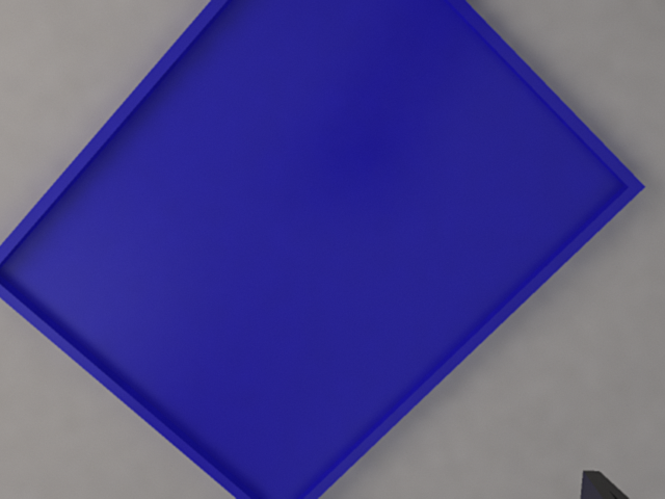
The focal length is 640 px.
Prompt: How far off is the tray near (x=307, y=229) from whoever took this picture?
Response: approximately 0.357 meters

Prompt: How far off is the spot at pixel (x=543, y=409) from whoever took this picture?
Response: approximately 0.374 meters

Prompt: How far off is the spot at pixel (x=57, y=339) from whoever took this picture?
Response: approximately 0.368 meters

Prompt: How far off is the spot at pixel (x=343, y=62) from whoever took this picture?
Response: approximately 0.339 meters

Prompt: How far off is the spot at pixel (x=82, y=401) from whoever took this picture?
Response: approximately 0.386 meters

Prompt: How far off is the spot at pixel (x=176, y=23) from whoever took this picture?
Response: approximately 0.342 meters

